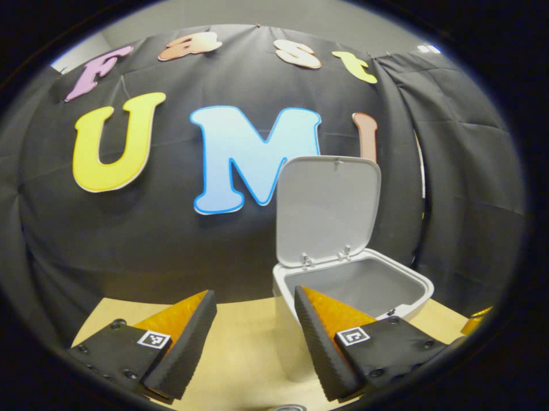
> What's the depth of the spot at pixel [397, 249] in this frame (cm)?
68.3 cm
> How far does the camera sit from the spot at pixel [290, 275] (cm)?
29.6 cm
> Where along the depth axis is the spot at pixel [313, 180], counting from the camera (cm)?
28.8 cm
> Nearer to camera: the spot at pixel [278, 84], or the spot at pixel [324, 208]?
the spot at pixel [324, 208]
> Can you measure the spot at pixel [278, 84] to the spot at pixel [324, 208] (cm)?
52.7 cm
